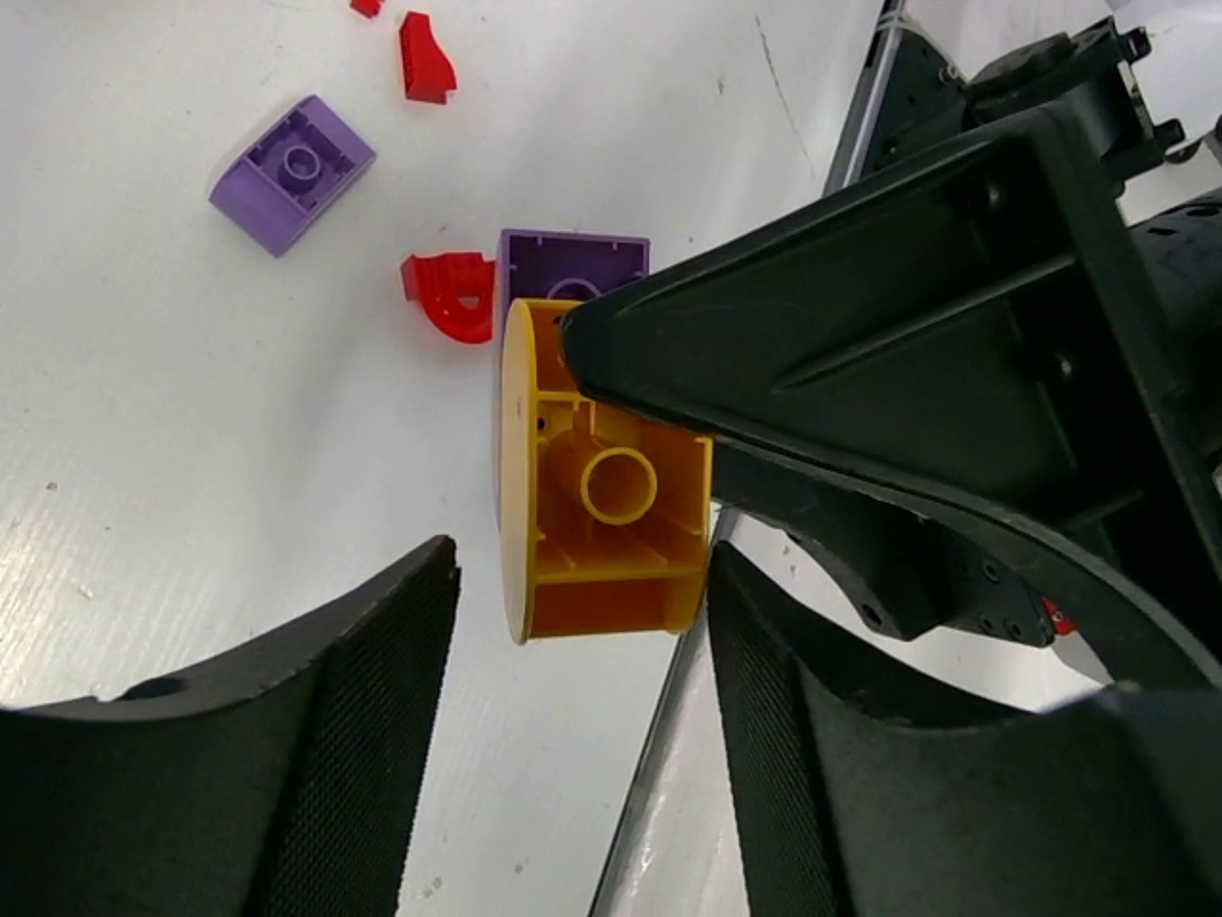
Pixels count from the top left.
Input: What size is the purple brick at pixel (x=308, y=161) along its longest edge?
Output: It measures roughly 5.8 cm.
